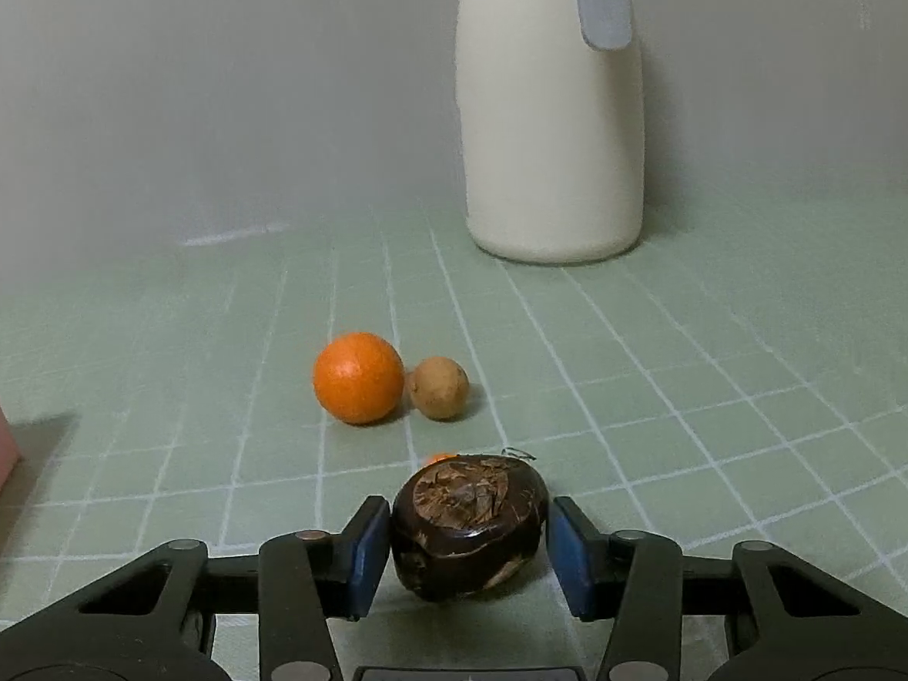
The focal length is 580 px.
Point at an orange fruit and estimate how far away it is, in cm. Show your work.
Position in the image: (356, 372)
Endpoints: (312, 378), (404, 378)
Span in the image = 404 - 312 = 92 px
Physical span ≈ 3.9 cm
Depth = focal length · physical span / span in the image = 580 · 3.9 / 92 = 24.6 cm
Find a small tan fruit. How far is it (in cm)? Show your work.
Position in the image: (438, 386)
Endpoints: (417, 365), (462, 411)
Span in the image = √((462 - 417)² + (411 - 365)²) = 64 px
Physical span ≈ 2.7 cm
Depth = focal length · physical span / span in the image = 580 · 2.7 / 64 = 24.5 cm
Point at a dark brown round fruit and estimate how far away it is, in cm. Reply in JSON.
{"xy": [468, 518], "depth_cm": 14.1}
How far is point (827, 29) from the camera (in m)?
0.431
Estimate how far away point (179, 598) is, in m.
0.074
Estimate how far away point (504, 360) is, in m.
0.287
